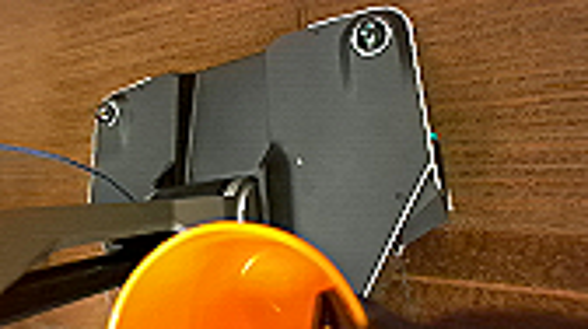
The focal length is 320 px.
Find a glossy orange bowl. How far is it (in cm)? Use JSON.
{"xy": [236, 274], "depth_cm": 15.1}
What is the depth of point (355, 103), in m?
0.453
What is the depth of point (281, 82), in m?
0.505
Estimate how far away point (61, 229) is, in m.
0.244
